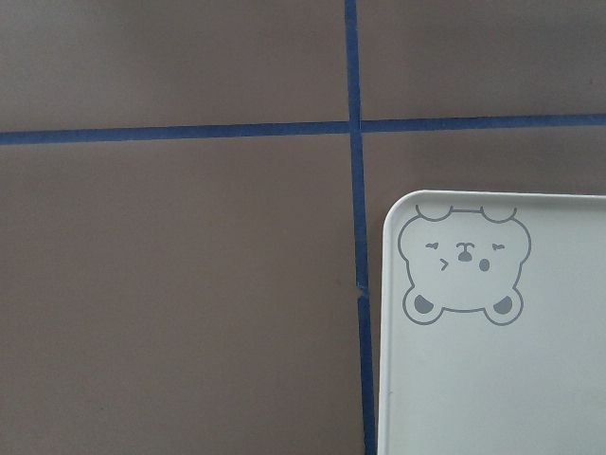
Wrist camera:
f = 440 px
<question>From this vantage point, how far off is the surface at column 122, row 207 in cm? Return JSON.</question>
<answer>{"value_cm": 35.4}</answer>
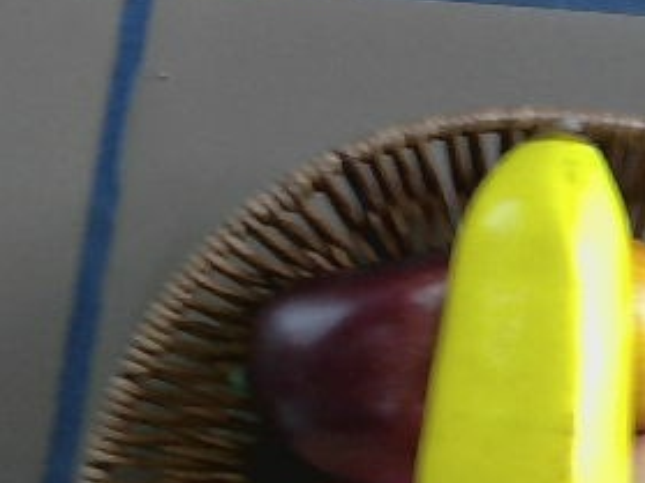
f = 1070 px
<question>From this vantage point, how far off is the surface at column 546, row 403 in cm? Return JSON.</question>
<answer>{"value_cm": 21.8}</answer>
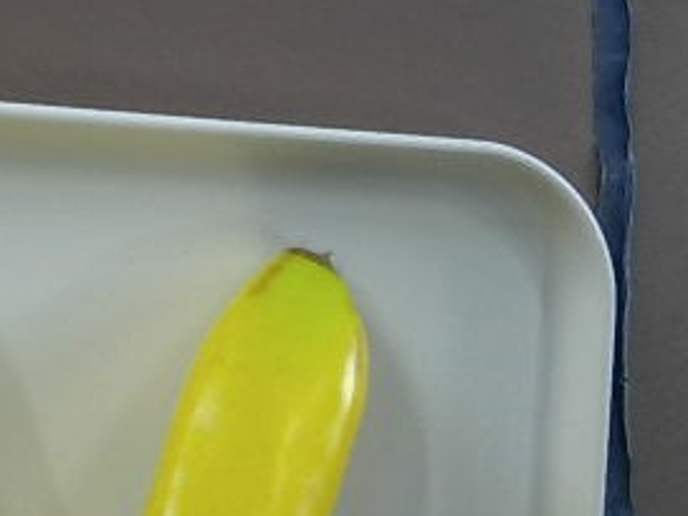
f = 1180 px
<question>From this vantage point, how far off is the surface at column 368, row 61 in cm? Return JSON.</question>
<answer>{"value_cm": 25.8}</answer>
